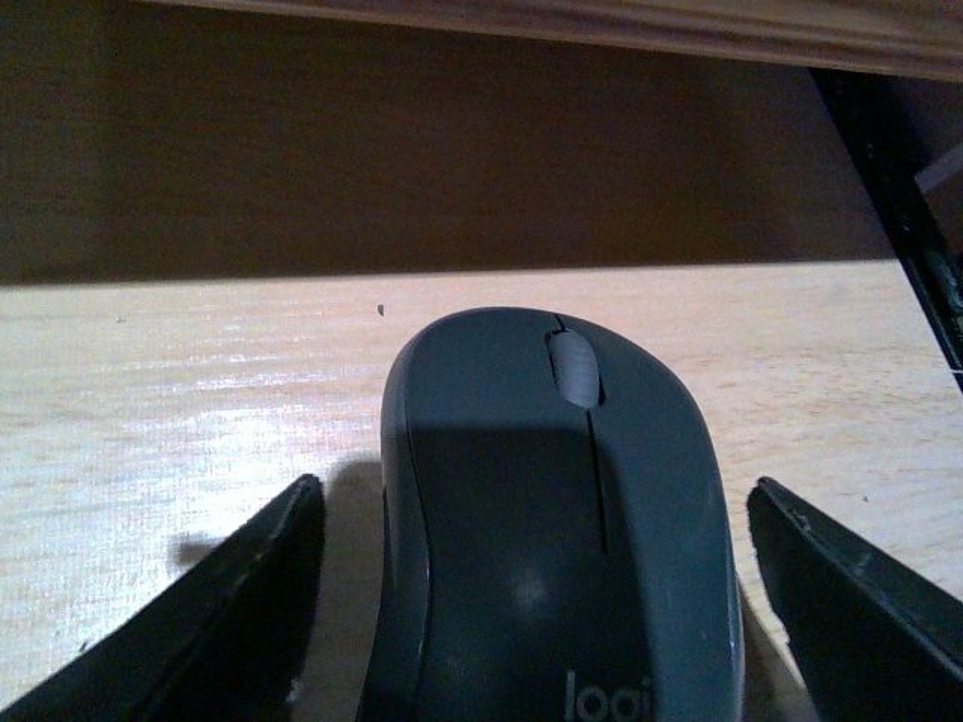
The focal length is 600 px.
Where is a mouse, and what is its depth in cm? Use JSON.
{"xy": [560, 587], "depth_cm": 8.2}
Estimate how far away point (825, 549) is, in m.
0.083
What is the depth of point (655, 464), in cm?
9.4
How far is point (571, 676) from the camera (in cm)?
7.7
